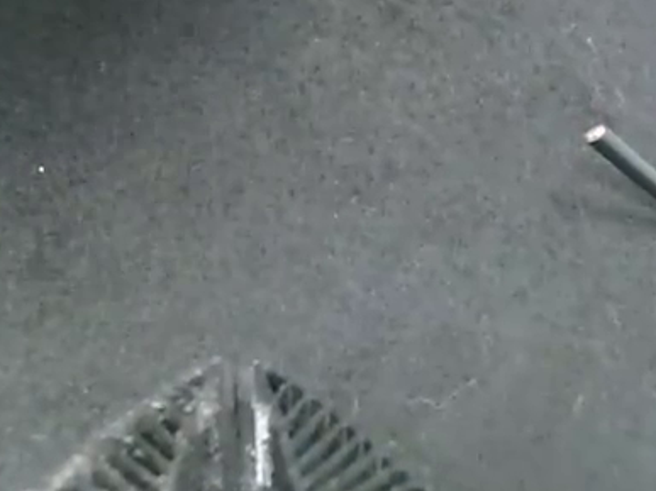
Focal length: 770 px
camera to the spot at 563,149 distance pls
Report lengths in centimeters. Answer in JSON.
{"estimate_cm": 19.1}

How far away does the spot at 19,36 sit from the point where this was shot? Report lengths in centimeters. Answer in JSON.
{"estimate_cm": 14.9}

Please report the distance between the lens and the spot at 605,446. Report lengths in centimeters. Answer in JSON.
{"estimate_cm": 18.3}

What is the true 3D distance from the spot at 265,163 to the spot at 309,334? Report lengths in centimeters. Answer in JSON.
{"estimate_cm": 3.7}

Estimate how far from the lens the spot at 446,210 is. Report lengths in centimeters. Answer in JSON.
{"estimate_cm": 17.7}

